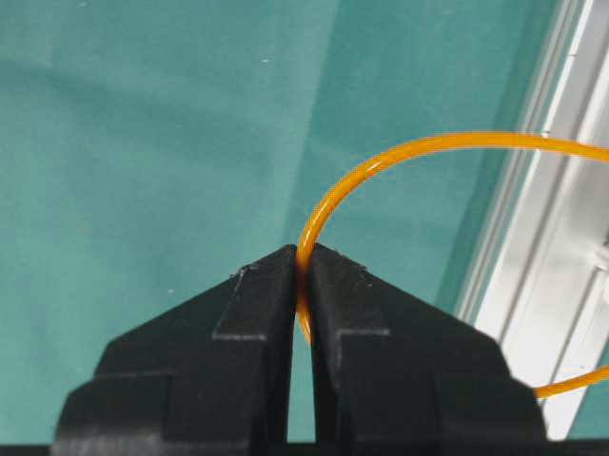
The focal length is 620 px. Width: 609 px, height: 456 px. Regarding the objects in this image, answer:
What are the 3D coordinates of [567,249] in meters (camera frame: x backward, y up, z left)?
(-0.262, -0.005, -0.113)

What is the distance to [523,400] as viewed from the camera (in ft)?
0.237

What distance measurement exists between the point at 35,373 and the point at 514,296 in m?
0.233

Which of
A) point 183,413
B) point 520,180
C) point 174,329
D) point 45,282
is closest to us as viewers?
point 183,413

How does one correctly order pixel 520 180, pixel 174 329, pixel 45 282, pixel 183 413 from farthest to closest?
pixel 45 282 > pixel 520 180 > pixel 174 329 > pixel 183 413

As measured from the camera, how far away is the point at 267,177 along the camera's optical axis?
281 mm

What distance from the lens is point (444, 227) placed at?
28.9cm

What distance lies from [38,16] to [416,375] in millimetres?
247

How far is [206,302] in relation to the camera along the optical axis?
0.101 m

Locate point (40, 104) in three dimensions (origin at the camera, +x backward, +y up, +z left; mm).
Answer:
(-270, 58, 113)

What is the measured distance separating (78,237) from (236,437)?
0.244 meters

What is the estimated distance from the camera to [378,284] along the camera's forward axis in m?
0.113

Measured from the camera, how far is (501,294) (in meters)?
0.268

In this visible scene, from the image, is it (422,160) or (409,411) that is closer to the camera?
(409,411)

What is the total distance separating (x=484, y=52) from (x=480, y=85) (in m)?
0.014

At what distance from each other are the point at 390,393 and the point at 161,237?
0.229 m

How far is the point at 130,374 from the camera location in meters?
0.075

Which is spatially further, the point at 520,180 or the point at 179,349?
the point at 520,180

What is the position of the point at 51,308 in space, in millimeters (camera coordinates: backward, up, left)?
(-298, -34, 120)

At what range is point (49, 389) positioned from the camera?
0.312 meters

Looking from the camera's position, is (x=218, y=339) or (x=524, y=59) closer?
(x=218, y=339)

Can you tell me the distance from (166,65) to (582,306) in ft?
0.689

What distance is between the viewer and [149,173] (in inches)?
11.00
